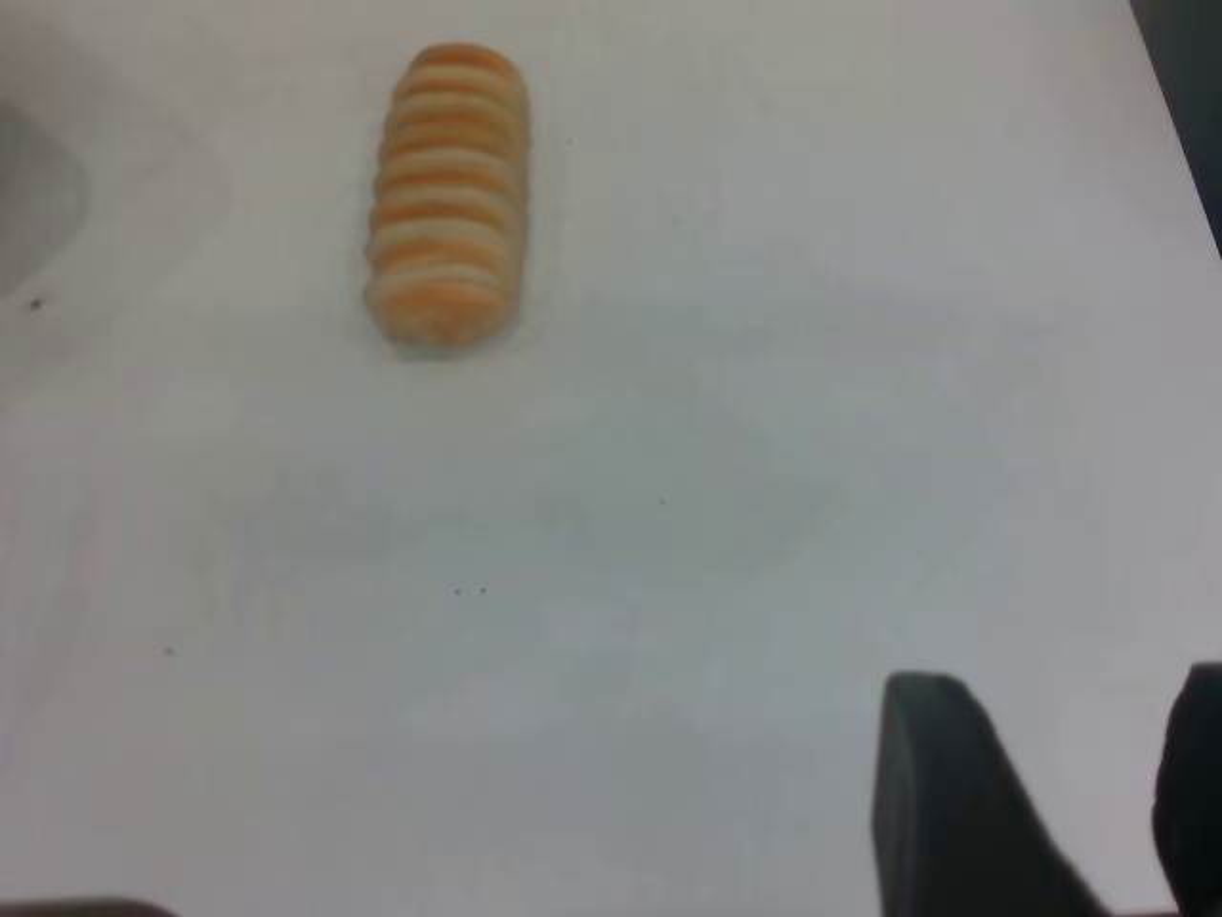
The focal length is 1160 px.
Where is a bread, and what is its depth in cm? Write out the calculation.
Location: (445, 193)
Edge pixels: (373, 190), (527, 203)
Size in pixels = √((527 − 373)² + (203 − 190)²) = 155 px
True size ≈ 6.5 cm
Distance = focal length × true size ÷ size in pixels = 1160 × 6.5 ÷ 155 = 48.6 cm
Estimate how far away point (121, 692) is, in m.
0.42
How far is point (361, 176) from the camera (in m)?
0.53
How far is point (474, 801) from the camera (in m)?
0.41
